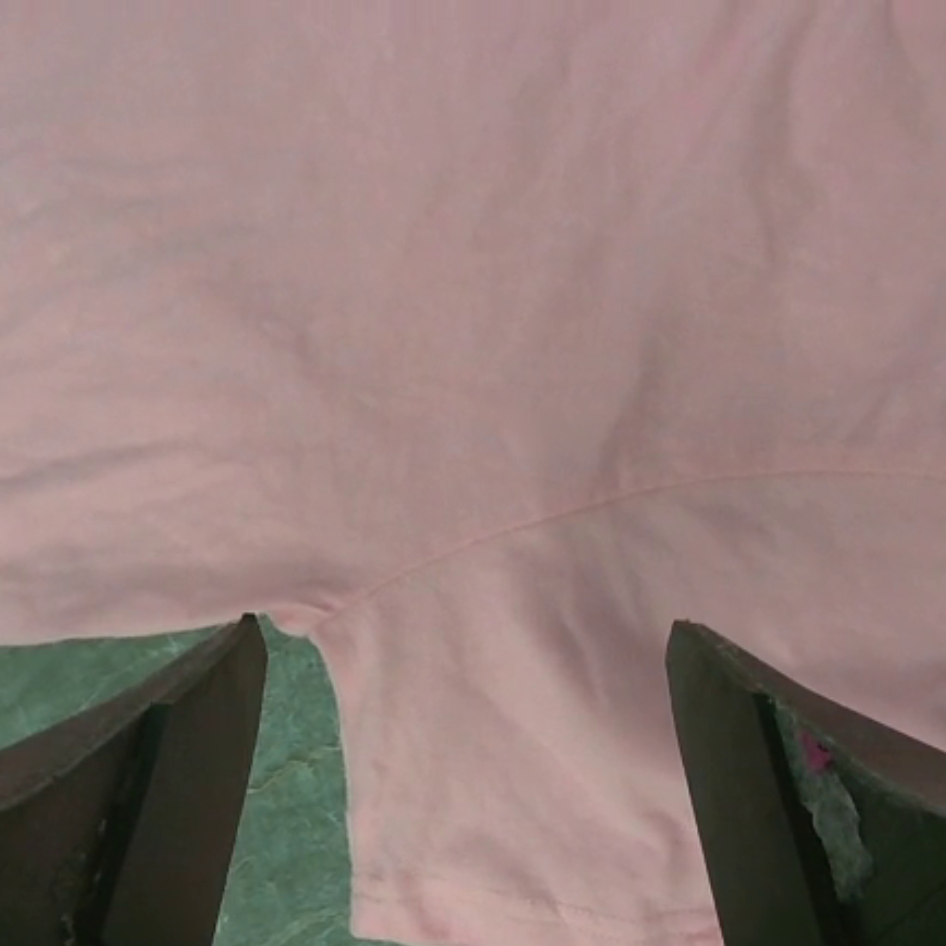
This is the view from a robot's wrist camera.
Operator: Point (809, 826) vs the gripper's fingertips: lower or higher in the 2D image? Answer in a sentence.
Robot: In the 2D image, point (809, 826) appears lower than the gripper's fingertips.
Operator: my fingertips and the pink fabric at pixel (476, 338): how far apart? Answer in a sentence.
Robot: Measured from the fingertips, the pink fabric at pixel (476, 338) is 12 centimeters away.
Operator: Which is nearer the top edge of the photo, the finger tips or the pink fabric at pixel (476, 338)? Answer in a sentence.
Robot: The pink fabric at pixel (476, 338) is nearer the top of the photo than the finger tips.
